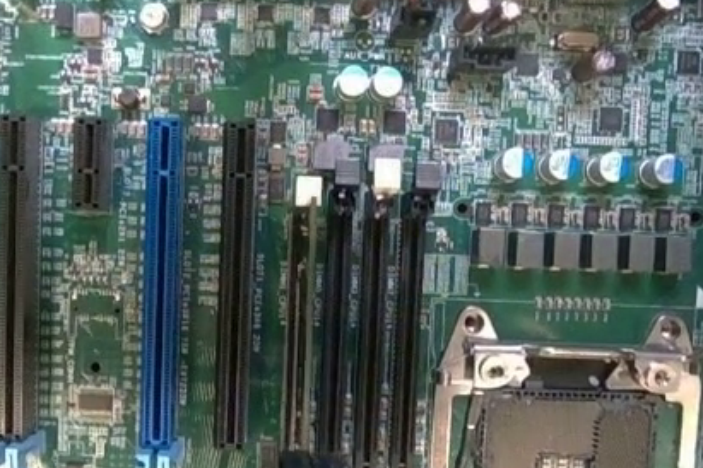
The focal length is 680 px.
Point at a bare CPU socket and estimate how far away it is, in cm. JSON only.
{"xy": [563, 456], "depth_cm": 18.9}
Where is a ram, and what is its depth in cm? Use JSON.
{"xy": [296, 321], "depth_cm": 18.8}
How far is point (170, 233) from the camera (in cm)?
18.1
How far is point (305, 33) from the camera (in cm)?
18.5
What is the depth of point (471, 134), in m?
0.19
